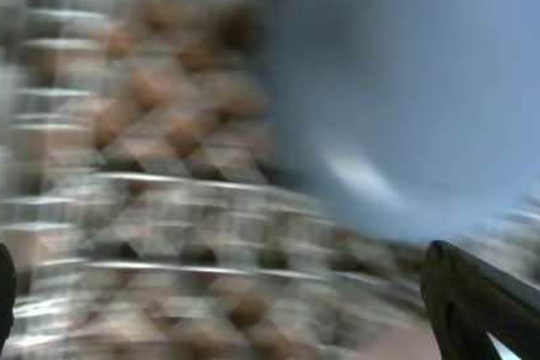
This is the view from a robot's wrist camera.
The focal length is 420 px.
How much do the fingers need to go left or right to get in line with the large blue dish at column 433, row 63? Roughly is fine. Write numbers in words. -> right: eleven centimetres
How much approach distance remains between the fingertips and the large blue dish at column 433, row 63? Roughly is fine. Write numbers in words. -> thirteen centimetres
